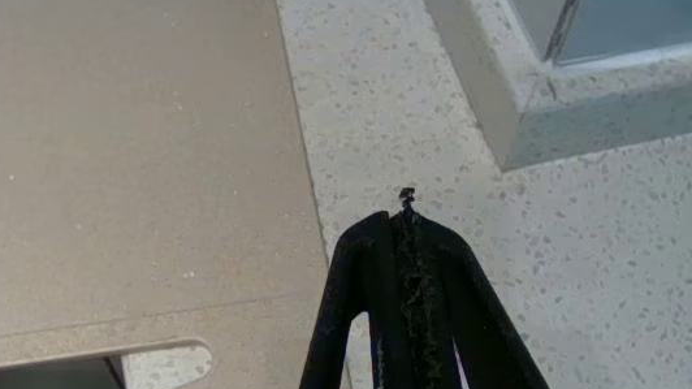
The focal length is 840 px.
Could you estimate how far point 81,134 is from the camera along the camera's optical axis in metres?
0.355

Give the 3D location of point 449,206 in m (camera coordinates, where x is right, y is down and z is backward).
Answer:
(0.041, 0.006, -0.343)

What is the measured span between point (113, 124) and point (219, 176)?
54 mm

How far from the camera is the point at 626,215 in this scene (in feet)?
1.134

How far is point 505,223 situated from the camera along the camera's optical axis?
340 mm

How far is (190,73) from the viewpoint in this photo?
0.376 meters

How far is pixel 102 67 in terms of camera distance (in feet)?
1.235

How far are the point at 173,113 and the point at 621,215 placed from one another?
7.56 inches

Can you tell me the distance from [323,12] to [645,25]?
146 mm

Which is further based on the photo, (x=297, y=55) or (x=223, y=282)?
(x=297, y=55)

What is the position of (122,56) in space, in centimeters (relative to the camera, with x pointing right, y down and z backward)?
(-10.1, -6.1, -38.0)

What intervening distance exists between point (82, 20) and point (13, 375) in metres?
0.174

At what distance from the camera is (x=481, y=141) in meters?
0.363

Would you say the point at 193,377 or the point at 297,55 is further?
the point at 297,55

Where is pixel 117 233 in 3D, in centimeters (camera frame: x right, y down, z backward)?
(-9.1, 1.6, -32.9)

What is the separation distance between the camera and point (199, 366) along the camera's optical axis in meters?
0.303

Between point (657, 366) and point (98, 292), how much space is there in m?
0.212

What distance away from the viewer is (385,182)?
348mm

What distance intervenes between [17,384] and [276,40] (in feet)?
0.614

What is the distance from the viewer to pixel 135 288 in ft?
1.037
